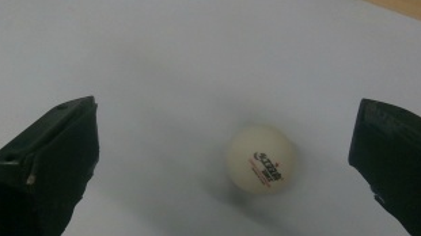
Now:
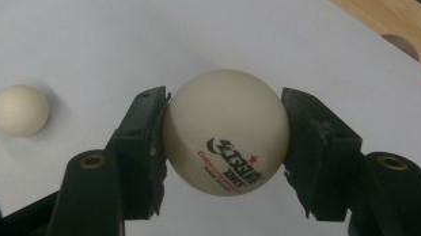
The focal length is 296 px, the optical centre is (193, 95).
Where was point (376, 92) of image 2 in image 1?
[282, 20]
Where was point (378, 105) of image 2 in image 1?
[286, 31]
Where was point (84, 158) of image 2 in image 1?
on the gripper
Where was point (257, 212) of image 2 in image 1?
[161, 164]
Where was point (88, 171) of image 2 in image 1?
on the gripper
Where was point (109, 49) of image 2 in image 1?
out of view
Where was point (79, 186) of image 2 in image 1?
on the gripper
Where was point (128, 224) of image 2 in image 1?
hidden
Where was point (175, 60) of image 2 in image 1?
[58, 29]
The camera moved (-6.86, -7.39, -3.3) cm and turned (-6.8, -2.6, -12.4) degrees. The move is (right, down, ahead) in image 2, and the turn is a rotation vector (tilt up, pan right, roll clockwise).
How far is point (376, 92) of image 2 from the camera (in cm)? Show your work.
Match in image 1: (282, 20)
Lens distortion: small
With the camera's turn undone = (282, 20) rotated by (6.8, 2.6, 12.4) degrees = (319, 4)
Parallax in y = 4 - 92 = -88 px
Pixels from centre = 4 - 95 = -91 px
Depth = (focal length * move down - pixels from centre * move ahead) / parallax = (296 * (-7.39) - (-91) * (-3.3)) / (-88) = (-2187.44 - 300.3) / (-88) = -2487.74 / (-88) = 28.3 cm
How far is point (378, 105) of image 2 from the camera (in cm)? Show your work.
Match in image 1: (286, 31)
Lens distortion: small
With the camera's turn undone = (286, 31) rotated by (6.8, 2.6, 12.4) degrees = (320, 16)
Parallax in y = 16 - 105 = -89 px
Pixels from centre = 16 - 95 = -79 px
Depth = (focal length * move down - pixels from centre * move ahead) / parallax = (296 * (-7.39) - (-79) * (-3.3)) / (-89) = (-2187.44 - 260.7) / (-89) = -2448.14 / (-89) = 27.5 cm
